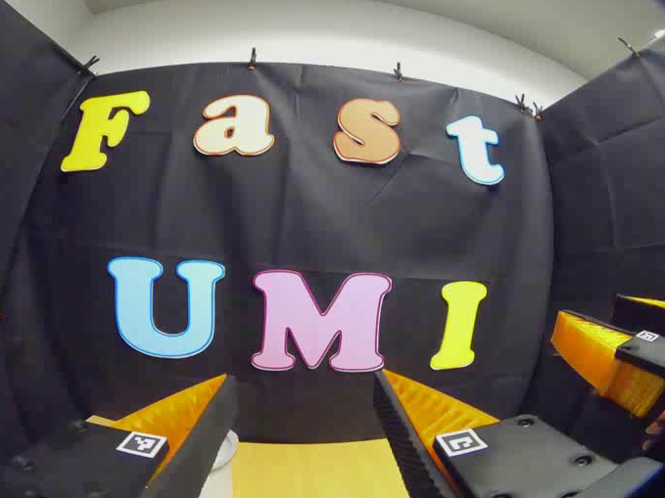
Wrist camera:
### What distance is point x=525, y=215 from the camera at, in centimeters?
92.7 cm

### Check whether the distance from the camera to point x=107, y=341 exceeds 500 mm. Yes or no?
yes

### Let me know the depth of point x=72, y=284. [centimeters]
69.2 cm

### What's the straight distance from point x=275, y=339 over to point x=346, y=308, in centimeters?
20.3 cm

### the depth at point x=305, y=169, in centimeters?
83.8 cm

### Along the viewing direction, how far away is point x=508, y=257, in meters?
0.901 m

